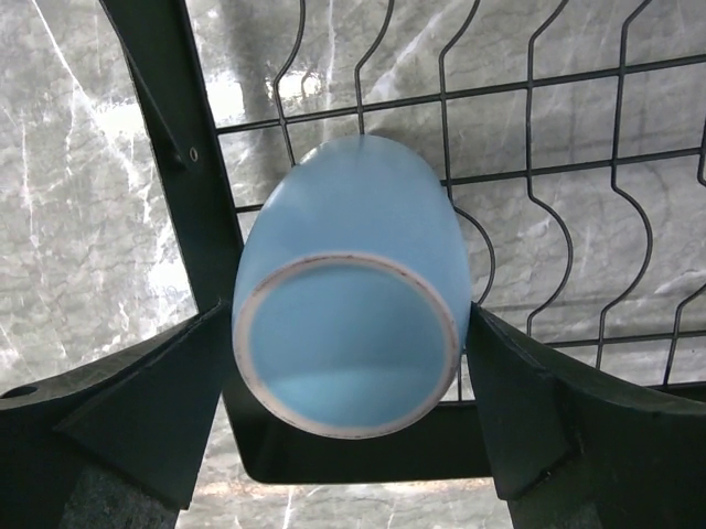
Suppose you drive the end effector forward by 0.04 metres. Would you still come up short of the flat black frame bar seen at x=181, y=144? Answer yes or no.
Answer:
yes
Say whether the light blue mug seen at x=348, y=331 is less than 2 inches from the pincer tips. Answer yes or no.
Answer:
yes
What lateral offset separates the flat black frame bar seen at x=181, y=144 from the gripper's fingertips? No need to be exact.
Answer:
Just about 0.06 metres left.
